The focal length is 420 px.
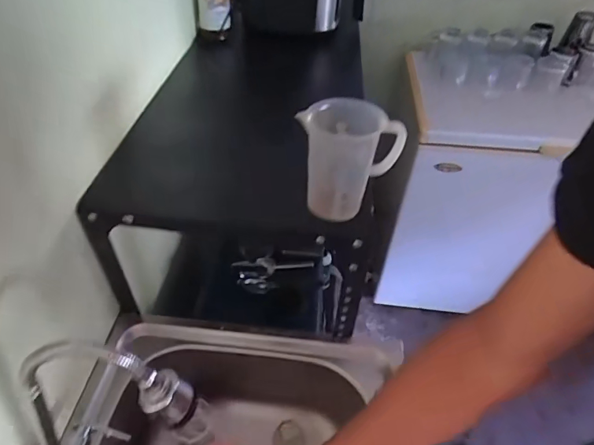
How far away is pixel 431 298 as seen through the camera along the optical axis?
5.236 feet

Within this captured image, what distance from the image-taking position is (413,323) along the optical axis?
1.701 meters

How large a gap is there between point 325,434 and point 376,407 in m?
0.400

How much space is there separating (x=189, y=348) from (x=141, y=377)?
0.310 metres

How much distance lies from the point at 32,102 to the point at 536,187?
4.287ft

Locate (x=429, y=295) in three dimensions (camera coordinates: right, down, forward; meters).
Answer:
(0.483, 0.269, 1.577)

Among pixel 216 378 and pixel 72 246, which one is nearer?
pixel 72 246

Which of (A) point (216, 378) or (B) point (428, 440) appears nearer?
(B) point (428, 440)

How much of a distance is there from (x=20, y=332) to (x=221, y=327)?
0.319 metres

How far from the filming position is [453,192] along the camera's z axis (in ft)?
4.269

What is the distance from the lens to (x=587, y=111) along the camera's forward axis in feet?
4.131

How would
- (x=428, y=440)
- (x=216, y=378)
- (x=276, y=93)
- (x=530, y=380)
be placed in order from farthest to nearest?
(x=276, y=93) > (x=216, y=378) > (x=428, y=440) > (x=530, y=380)

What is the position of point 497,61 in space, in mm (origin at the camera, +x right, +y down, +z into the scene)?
(605, -488, 1316)

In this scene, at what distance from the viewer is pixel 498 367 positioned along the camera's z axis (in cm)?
37.4

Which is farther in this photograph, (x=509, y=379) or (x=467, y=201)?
(x=467, y=201)

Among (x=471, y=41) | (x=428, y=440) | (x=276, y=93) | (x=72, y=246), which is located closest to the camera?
(x=428, y=440)

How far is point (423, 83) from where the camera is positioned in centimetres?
131.9

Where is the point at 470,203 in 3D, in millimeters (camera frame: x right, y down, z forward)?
(530, -59, 1327)

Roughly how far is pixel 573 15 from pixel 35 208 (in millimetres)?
1629

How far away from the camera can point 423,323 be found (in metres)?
1.703

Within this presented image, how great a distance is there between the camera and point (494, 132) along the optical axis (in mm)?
1233

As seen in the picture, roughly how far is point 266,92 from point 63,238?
32.91 inches

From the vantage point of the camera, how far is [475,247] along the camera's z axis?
1418mm
